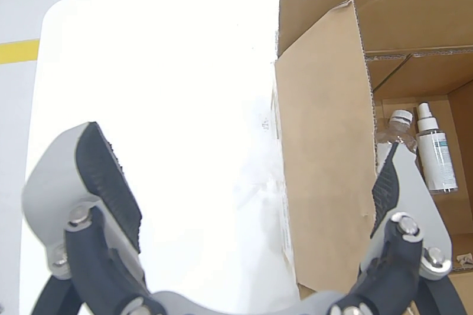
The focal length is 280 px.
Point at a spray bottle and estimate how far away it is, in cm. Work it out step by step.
Pixel: (434, 154)
Opposite edges: (422, 103), (443, 192)
Apparent size = sqrt((443 - 422)**2 + (192 - 103)**2) = 91 px
Physical size ~ 13.6 cm
Depth = focal length * physical size / apparent size = 280 * 13.6 / 91 = 41.8 cm
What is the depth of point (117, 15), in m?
0.510
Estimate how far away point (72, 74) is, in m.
0.486
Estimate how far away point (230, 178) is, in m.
0.452
